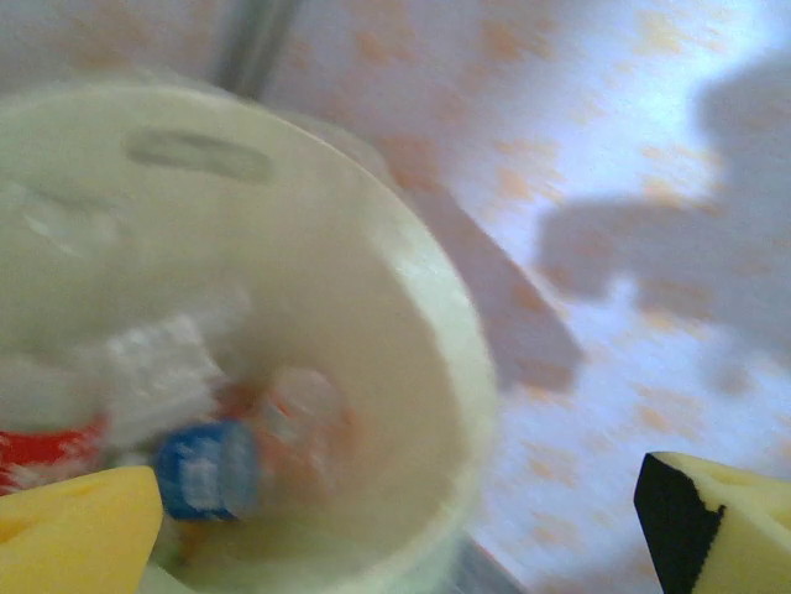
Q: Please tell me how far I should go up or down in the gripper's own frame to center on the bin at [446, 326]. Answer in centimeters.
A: Move the gripper 7.6 centimeters down.
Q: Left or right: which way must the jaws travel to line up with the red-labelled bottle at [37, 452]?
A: I'm going with left.
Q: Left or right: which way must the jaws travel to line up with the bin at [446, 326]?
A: I'm going with right.
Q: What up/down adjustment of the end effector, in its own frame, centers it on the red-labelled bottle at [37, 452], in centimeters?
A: It's 10.4 centimeters down.
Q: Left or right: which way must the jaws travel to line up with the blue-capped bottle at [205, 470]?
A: I'm going with left.
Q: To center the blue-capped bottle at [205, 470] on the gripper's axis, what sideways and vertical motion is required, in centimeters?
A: Go 12.2 centimeters left and 16.3 centimeters down.
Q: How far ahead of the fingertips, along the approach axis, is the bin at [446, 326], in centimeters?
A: About 19.8 centimeters along the axis.
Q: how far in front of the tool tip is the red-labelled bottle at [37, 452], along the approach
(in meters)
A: About 0.113 meters.
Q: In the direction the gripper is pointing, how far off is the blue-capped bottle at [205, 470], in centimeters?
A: 16.0 centimeters from the fingertips.
